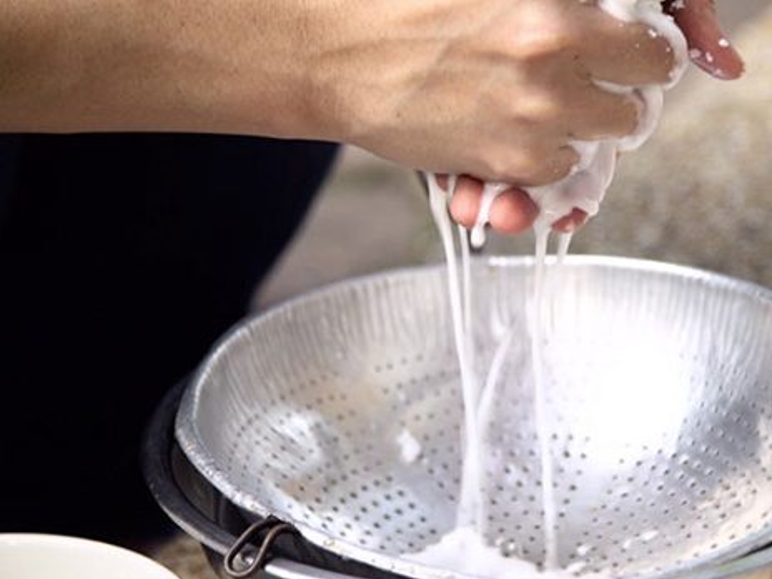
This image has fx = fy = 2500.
At what distance from the camera does the metal colander seen at (616, 416) appear? (Unit: millimeters)
1048 millimeters

Determine whether point (548, 205) is located at a distance greater than 640 millimeters from the camera.
Yes

Point (117, 210) vs the colander handle seen at (263, 548): is the first one nearer the camera?
No

I want to know how far the colander handle seen at (263, 548) is from the metal colander seen at (616, 416). (Unit: millimeters)
230 millimeters

What depth would a depth sensor at the camera report for point (689, 541)? (Unit: millimeters)
976 millimeters

What's the depth of point (137, 42) in this frame? (Unit: millimeters)
868 millimeters

